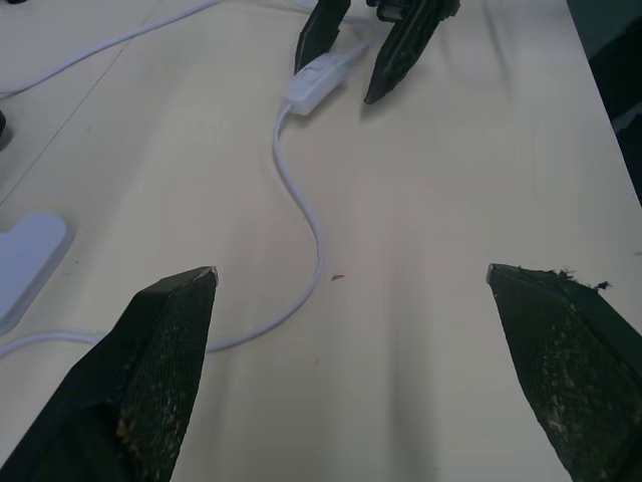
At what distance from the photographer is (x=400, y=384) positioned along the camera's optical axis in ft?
0.588

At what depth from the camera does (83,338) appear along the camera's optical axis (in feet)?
0.671

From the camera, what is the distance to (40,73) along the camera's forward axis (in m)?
0.354

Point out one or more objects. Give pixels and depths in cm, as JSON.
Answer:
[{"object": "switch", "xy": [316, 77], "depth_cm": 27.1}]

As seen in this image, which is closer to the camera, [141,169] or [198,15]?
[141,169]

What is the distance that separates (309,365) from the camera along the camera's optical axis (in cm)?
18.7

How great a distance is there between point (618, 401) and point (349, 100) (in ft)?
0.875

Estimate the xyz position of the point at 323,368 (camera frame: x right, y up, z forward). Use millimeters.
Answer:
(1, -59, 185)

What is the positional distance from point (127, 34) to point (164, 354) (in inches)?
16.16

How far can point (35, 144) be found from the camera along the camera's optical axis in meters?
0.298

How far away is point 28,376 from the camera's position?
0.196 metres

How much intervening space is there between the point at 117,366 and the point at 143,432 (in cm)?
1.2

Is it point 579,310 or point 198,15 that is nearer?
point 579,310

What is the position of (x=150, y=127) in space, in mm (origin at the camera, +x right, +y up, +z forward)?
(-129, 88, 298)

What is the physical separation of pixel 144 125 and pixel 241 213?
126 millimetres

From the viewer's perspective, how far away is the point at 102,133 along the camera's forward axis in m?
0.299

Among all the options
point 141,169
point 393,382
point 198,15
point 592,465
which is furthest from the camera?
point 198,15

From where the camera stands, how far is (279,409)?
0.577 feet
